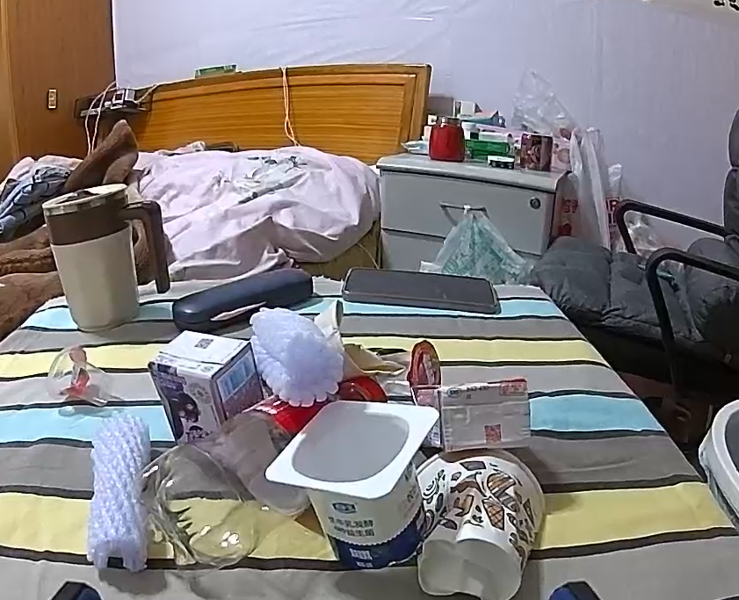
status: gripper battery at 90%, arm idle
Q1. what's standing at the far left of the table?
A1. It's a cream mug with a brown lid and a brown handle.

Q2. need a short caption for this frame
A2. A cluttered striped table in a bedroom, with empty cups, small boxes and foam netting piled in the middle.

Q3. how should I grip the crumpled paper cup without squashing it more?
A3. Use a light, slow grip and stop closing at first contact, since the paper wall is already buckled and gives easily.

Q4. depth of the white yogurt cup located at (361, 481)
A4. 20cm

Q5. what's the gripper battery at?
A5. The gripper battery is at 90%.

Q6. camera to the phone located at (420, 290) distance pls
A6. 57cm

